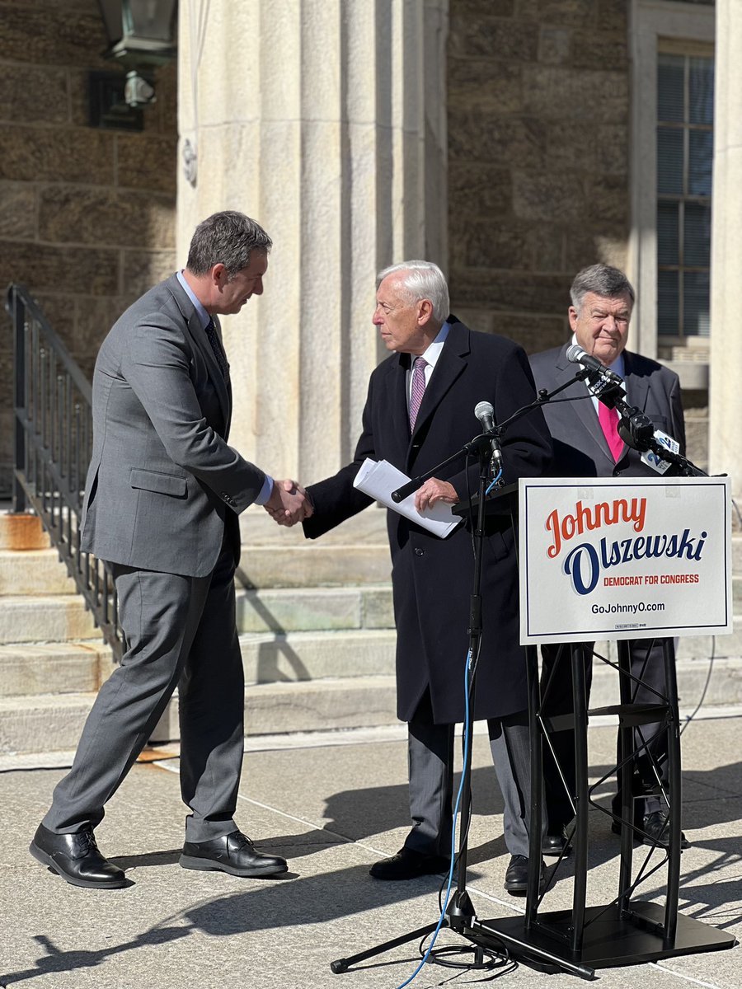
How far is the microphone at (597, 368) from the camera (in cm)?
395.7
